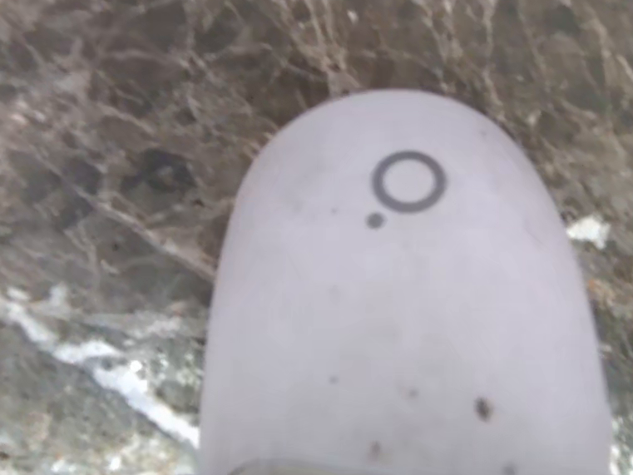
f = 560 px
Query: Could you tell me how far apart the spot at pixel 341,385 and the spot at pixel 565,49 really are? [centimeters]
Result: 6.8 centimeters
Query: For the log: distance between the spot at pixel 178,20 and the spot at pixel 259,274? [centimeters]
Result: 4.5 centimeters
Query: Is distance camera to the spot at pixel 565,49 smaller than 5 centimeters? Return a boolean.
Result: false
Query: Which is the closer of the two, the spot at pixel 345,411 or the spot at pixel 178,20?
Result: the spot at pixel 345,411
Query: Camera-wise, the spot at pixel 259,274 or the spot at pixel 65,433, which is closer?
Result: the spot at pixel 259,274
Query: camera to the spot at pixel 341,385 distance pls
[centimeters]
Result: 7.7 centimeters
